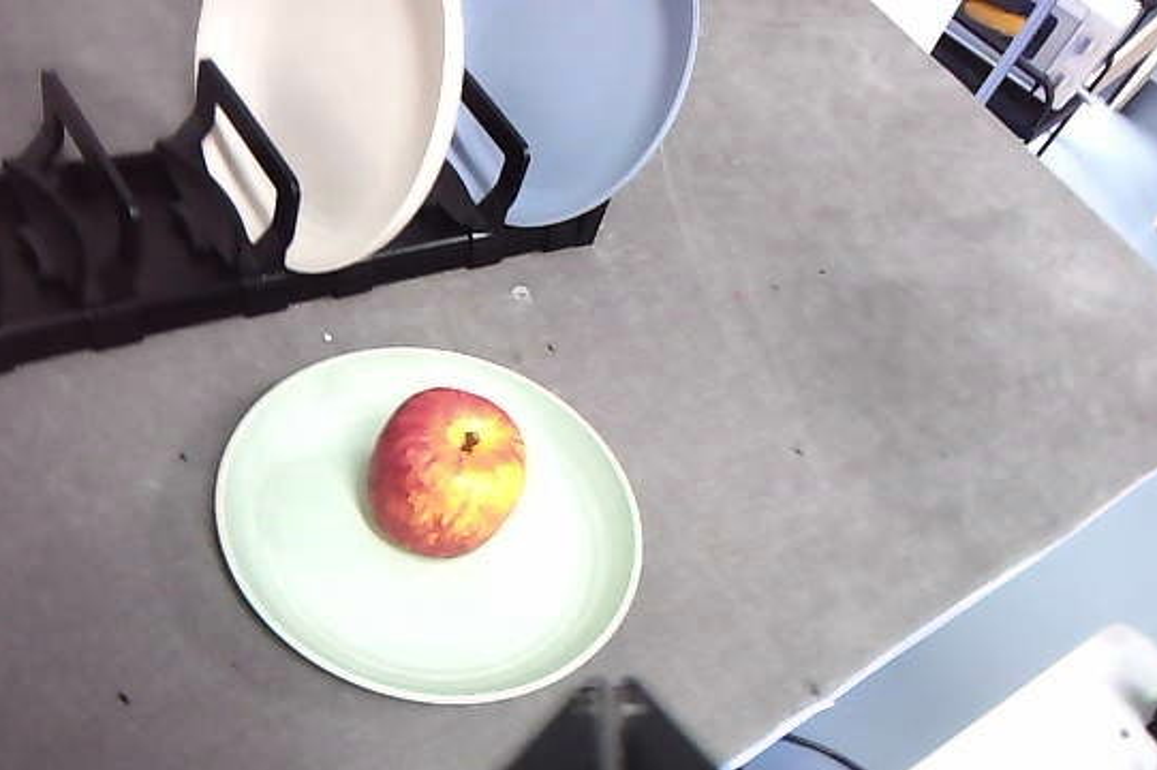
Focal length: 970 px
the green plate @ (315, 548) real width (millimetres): 201
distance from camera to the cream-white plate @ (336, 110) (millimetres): 514
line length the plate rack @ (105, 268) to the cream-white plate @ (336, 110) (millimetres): 143
